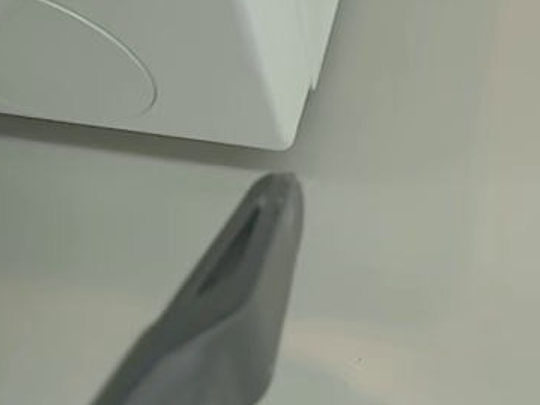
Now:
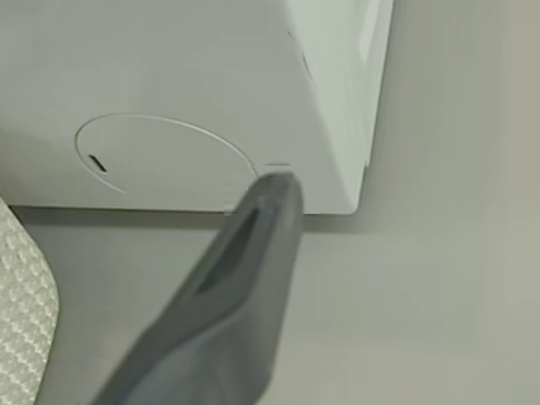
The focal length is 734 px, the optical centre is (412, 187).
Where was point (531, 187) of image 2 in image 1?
[520, 138]
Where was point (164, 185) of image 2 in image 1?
[30, 85]
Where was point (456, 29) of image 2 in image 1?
out of view
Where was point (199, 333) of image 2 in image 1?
on the gripper
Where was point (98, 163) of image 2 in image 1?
out of view
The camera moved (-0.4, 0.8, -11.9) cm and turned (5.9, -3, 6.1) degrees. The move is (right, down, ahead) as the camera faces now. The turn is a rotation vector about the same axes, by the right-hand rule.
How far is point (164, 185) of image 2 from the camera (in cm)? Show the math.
In image 1: (30, 85)
Lens distortion: small
With the camera's turn undone = (30, 85) rotated by (-5.9, 3, -6.1) degrees = (75, 200)
Disparity in x = 75 - 164 = -89 px
Pixels from centre = 75 - 412 = -337 px
Depth = (focal length * move right - pixels from centre * move ahead) / disparity = (734 * (-0.4) - (-337) * (-11.9)) / (-89) = (-293.6 - 4010.3) / (-89) = -4303.9 / (-89) = 48.4 cm
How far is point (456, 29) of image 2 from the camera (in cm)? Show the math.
In image 1: out of view, so can't triangulate
Depth ≈ 64.8 cm
